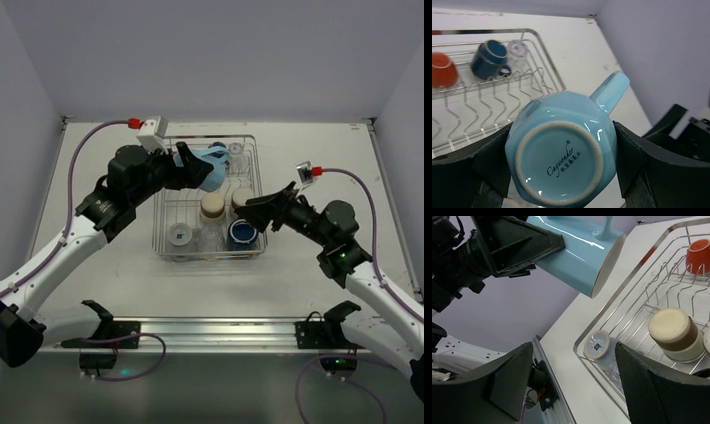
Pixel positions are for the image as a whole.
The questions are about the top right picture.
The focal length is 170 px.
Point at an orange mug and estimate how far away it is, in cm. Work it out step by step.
Location: (442, 69)
Edges: (445, 54), (445, 87)
Span in the image = 87 - 54 = 33 px
Real span: about 6.6 cm
Distance from the camera = focal length * real span / span in the image = 170 * 6.6 / 33 = 34.0 cm
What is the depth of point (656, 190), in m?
0.072
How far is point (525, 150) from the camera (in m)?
0.095
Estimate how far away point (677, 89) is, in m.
0.668
